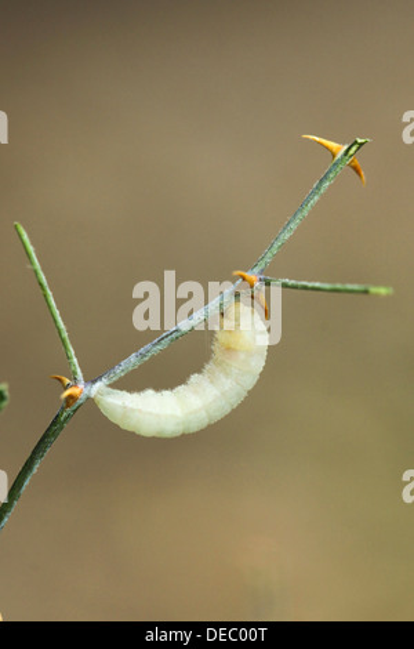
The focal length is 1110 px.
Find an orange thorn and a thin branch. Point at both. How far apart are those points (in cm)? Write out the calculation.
Orange thorn: at (336, 152), depth ≈ 9.9 cm
Thin branch: at (228, 293), depth ≈ 9.6 cm
Difference in the image plane ≈ 1.6 cm
Depth difference = 9.9 - 9.6 = 0.3 cm
Straight-line distance = √(difference in the image plane² + depth difference²) = √(1.6² + 0.3²) = 1.6 cm
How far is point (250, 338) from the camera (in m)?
0.125
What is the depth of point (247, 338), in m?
0.125
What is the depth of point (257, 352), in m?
0.126
